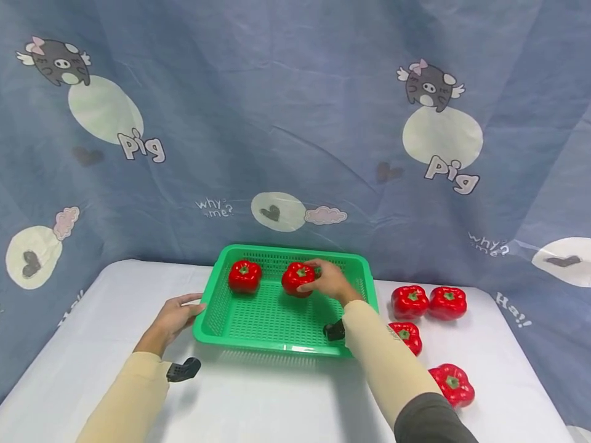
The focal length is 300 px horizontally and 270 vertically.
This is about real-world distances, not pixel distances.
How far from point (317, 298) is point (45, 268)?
22.33 inches

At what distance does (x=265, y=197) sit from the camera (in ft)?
2.089

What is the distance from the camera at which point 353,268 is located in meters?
0.693

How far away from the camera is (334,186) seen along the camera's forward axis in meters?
0.605

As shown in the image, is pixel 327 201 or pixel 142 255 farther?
pixel 142 255

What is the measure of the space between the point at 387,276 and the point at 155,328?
562 millimetres

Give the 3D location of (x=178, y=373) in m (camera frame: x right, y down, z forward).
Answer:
(-0.175, 0.253, 0.443)

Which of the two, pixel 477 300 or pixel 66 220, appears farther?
pixel 477 300

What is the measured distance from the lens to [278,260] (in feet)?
2.341

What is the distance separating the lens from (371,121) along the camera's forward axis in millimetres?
528

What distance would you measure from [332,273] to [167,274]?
17.48 inches

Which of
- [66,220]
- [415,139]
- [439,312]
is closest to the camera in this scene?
[415,139]

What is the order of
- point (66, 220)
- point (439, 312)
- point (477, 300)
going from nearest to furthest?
point (66, 220)
point (439, 312)
point (477, 300)

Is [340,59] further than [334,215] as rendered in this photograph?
No

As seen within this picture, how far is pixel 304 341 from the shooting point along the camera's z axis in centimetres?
63.5

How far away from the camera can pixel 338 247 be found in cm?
72.5

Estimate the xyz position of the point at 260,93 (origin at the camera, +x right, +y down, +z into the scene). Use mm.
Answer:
(-56, -229, 478)

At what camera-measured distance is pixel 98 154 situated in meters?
0.605

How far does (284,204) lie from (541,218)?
19.28 inches

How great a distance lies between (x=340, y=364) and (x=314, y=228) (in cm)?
31.6

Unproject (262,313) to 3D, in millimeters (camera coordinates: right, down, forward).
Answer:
(-74, 234, 678)

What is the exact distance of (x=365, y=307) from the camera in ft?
1.563

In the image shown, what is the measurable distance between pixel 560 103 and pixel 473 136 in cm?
12.8
